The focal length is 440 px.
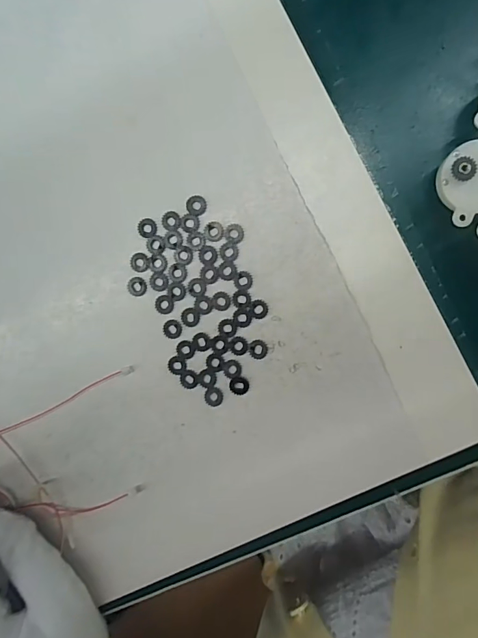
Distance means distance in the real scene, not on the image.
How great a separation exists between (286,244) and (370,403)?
96 millimetres

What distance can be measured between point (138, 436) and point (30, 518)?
76 millimetres

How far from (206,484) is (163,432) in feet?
0.128

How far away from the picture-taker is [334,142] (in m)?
0.221

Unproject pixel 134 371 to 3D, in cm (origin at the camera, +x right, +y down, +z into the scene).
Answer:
(-5.9, 2.9, 25.6)

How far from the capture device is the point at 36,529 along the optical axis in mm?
261

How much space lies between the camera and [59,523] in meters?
0.267

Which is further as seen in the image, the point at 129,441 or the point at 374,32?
the point at 129,441

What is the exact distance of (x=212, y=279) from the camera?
0.241 metres

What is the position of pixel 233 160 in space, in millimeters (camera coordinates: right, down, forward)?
(-3, -85, 232)

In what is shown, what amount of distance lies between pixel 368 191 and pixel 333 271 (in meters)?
0.045

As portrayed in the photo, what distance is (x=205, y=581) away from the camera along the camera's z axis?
386 millimetres

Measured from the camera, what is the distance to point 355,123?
218 mm

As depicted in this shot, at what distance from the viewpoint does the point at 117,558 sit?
0.897 ft

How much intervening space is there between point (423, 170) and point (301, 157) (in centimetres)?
6.2

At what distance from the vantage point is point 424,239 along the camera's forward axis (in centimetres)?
22.2

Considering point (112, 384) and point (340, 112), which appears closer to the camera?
point (340, 112)

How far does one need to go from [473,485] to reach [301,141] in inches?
8.98

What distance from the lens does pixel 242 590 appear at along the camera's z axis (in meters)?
0.399

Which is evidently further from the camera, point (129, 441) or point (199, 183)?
point (129, 441)

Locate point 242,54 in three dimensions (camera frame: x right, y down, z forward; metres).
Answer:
(0.002, -0.138, 0.223)
